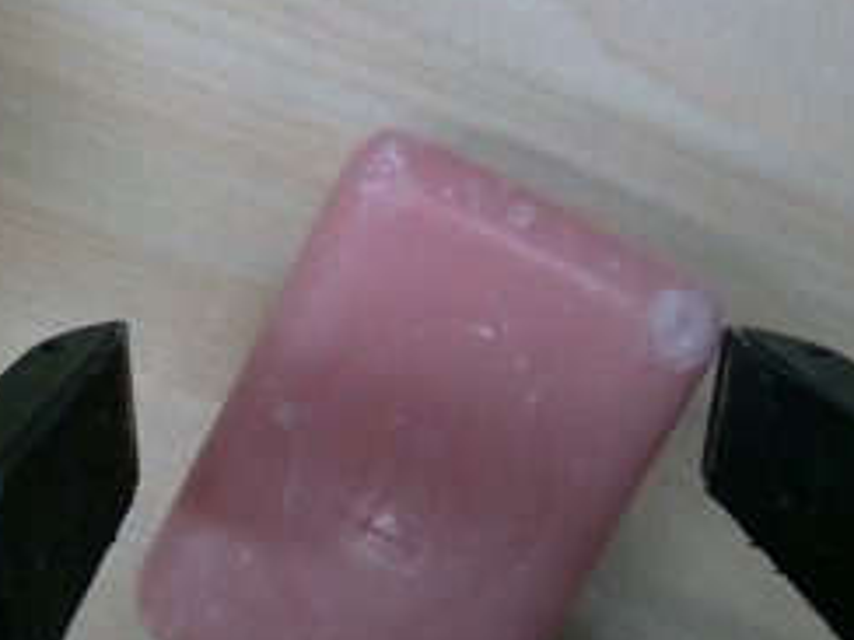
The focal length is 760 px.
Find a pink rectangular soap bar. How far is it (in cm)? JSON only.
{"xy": [481, 361], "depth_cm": 9.2}
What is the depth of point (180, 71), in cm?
12.4
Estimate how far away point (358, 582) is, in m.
0.096
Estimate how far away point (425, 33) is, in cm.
11.9
